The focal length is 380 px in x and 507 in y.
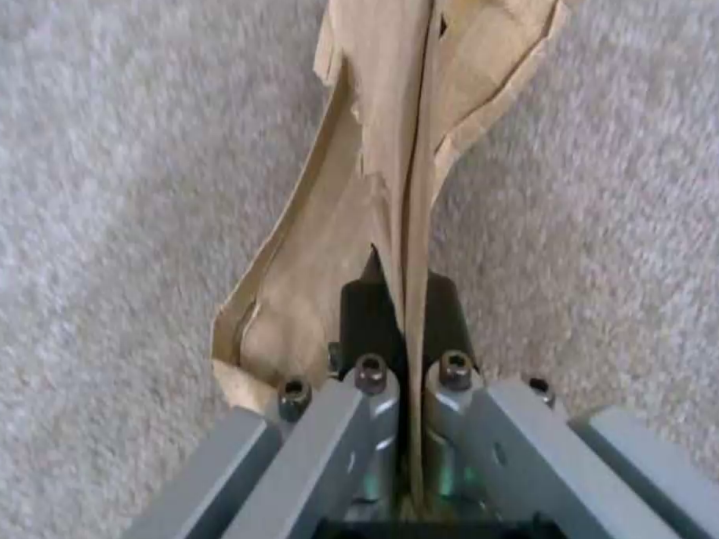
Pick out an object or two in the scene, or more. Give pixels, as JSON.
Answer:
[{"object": "tan crumpled scrap", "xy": [384, 147]}]

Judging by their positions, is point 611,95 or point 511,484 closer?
point 511,484

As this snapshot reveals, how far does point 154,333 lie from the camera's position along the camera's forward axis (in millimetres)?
150

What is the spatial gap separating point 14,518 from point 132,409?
0.052 meters

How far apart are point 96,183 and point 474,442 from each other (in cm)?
16.0

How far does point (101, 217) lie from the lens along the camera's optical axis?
0.502 feet

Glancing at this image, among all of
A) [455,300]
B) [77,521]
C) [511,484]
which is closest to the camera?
[511,484]

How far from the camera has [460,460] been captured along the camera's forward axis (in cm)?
9.6

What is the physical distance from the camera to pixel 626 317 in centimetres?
14.9

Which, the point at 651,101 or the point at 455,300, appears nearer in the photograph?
the point at 455,300

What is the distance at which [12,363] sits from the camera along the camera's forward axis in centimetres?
14.8

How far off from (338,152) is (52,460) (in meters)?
0.143

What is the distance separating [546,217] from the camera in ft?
0.501

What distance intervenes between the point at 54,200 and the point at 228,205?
0.072m

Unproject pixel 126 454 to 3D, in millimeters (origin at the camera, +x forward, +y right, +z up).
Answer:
(146, -91, -54)

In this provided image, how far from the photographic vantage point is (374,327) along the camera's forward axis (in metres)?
0.116

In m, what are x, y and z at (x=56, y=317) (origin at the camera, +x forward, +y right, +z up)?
(0.150, -0.121, -0.014)

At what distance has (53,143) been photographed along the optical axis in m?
0.155
